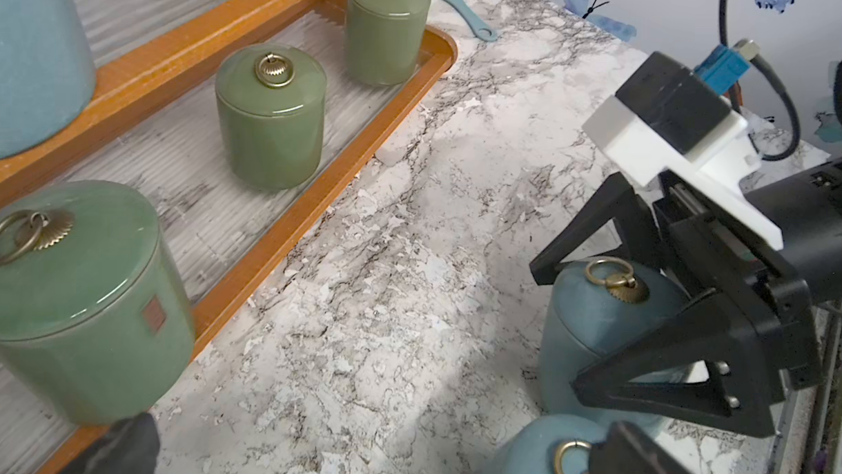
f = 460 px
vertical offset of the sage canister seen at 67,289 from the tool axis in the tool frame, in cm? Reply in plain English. The gripper's vertical error to the sage canister seen at 67,289, expressed in its own frame, is 3.2cm down.
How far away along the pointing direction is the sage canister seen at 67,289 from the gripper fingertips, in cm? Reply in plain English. To be level with the sage canister seen at 67,289, the gripper must still advance 8.1cm.
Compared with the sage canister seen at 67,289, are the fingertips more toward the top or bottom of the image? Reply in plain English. The fingertips are nearer the bottom of the image than the sage canister seen at 67,289.
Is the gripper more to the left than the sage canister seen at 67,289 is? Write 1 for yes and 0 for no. 0
